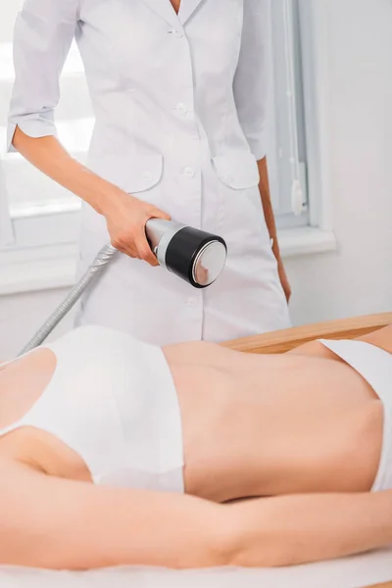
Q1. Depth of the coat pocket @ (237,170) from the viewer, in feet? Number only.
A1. 7.5

